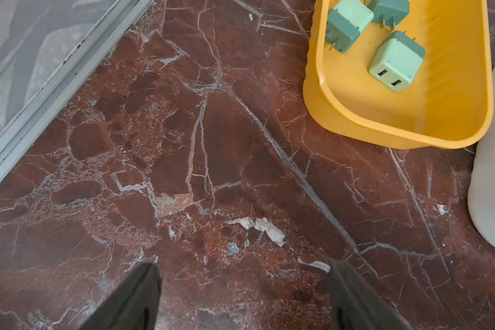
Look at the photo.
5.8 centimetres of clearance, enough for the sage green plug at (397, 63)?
yes
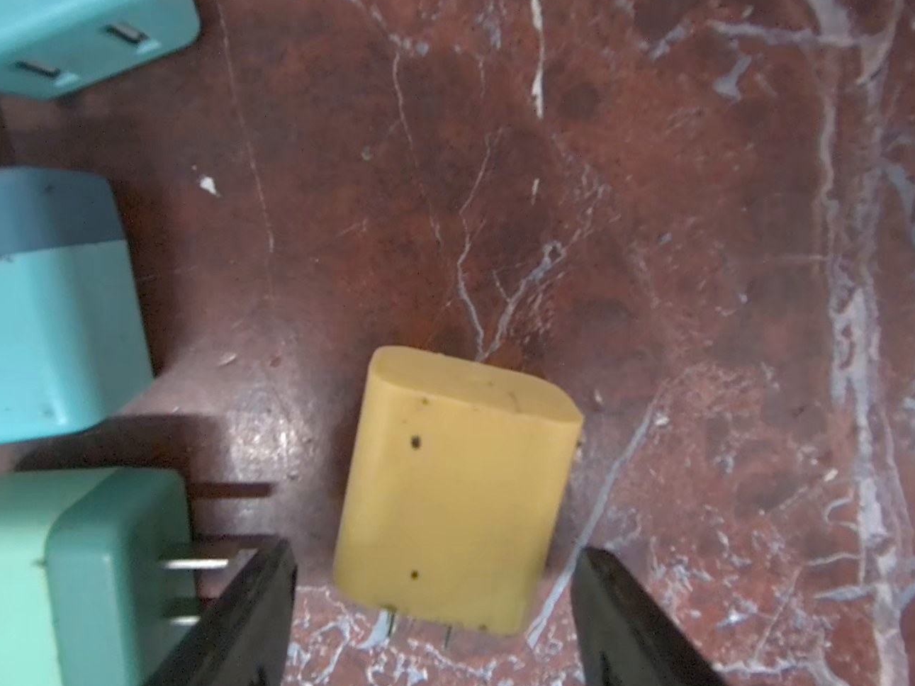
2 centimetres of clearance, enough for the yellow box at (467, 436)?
no
